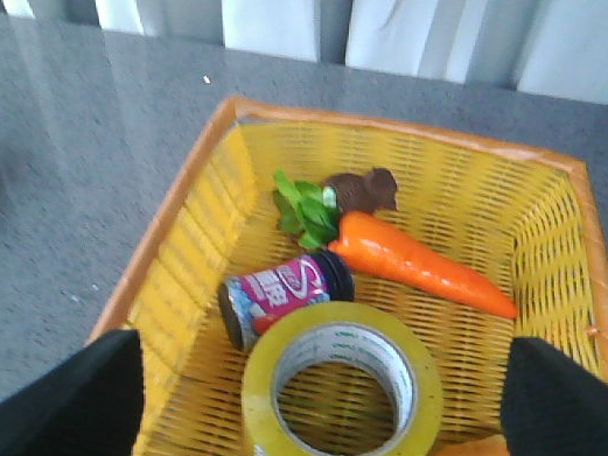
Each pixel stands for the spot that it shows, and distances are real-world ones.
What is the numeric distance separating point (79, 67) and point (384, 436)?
45.8 centimetres

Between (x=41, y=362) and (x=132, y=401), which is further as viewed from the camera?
(x=41, y=362)

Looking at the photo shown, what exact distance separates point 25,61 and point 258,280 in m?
0.383

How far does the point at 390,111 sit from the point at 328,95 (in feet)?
0.209

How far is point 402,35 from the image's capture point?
1.860ft

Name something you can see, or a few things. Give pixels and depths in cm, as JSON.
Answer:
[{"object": "tape", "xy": [342, 406], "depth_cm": 35.7}, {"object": "small dark can", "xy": [285, 299], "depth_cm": 35.7}, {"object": "toy carrot", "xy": [412, 261], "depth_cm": 38.9}, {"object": "yellow basket", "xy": [203, 208], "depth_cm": 38.7}]

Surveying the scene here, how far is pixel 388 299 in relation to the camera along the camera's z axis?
1.338 ft

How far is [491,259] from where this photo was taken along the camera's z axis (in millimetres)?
436

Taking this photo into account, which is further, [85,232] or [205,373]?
[85,232]

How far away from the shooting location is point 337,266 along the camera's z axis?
375 mm

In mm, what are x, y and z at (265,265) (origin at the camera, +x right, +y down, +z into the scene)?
(-28, 27, 420)

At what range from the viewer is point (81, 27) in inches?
24.65

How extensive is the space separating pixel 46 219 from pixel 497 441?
35.7cm

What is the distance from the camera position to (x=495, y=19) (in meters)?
0.562

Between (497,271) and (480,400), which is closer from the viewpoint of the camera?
(480,400)

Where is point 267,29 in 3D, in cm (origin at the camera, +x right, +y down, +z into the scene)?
(-3.7, -20.4, 59.7)

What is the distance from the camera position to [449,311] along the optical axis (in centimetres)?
40.5

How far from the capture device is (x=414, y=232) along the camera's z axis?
1.457ft
